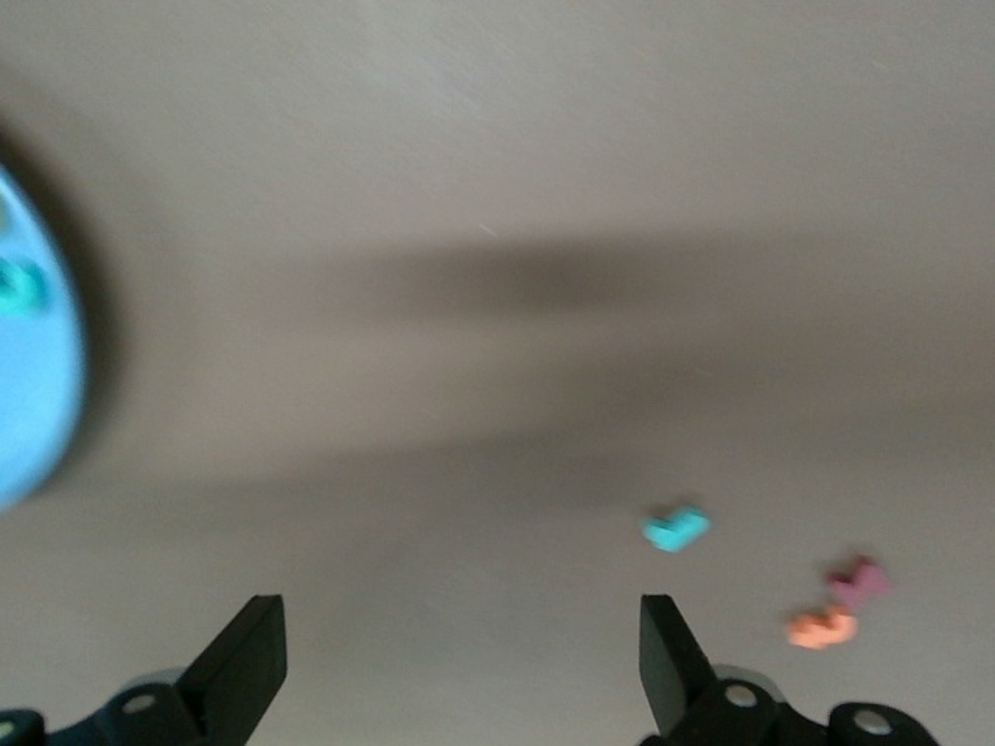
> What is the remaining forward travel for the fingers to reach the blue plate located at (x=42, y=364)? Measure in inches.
Still 3.5 in.
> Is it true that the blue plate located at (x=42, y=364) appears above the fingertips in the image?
Yes.
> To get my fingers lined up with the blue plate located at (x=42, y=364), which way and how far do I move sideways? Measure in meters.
Looks like 0.180 m to the left.
